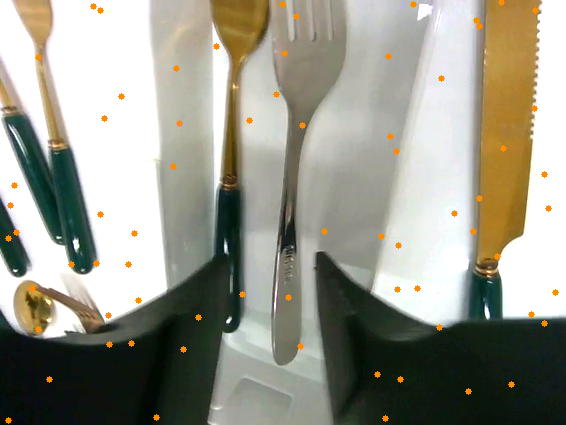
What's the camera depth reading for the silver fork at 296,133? 13.0 cm
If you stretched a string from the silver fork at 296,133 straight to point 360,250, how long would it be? 5.5 cm
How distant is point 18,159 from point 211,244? 13.0 cm
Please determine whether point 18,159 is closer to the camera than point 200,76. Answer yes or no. no
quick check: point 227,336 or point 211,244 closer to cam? point 211,244
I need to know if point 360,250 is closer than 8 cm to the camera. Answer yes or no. no
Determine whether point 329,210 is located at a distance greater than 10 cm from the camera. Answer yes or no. yes
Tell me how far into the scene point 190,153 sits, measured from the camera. 16.3 cm
